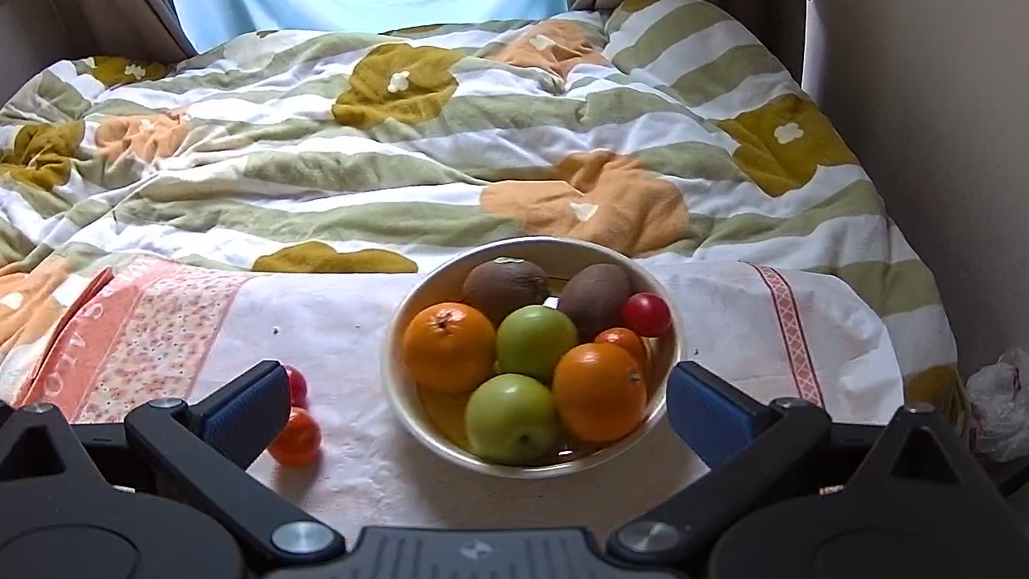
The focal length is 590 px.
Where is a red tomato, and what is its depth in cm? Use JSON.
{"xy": [647, 313], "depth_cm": 36.7}
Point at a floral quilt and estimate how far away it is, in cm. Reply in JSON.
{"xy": [387, 137], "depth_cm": 99.8}
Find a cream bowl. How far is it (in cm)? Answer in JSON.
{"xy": [396, 374], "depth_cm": 37.6}
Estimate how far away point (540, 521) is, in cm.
31.3
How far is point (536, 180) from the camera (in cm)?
87.2
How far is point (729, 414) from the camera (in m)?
0.105
